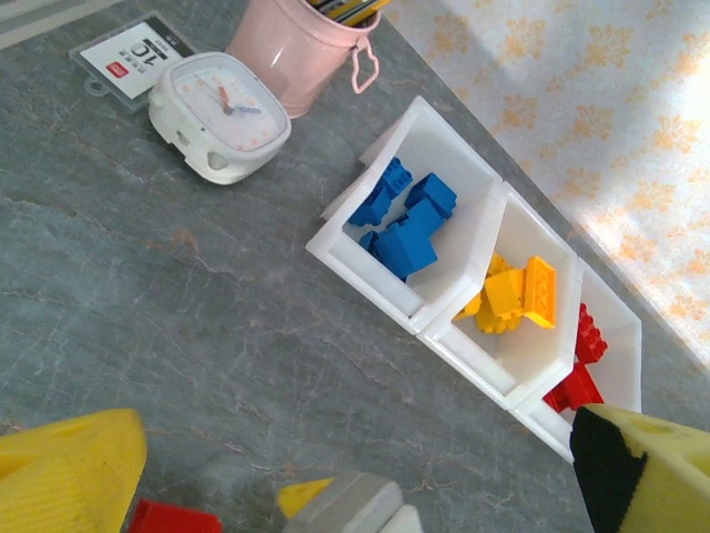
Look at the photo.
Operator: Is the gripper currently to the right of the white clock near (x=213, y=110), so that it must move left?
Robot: yes
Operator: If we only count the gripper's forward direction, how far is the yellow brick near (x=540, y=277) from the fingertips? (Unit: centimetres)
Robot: 29.8 centimetres
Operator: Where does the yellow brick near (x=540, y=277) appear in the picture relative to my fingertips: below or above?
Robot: above
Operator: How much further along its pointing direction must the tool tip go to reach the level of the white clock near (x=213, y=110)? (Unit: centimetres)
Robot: 26.9 centimetres
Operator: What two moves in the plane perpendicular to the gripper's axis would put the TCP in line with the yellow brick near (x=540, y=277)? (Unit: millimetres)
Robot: 175 millimetres to the right; 114 millimetres down
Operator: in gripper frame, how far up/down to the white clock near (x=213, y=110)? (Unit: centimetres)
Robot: 3.7 centimetres up
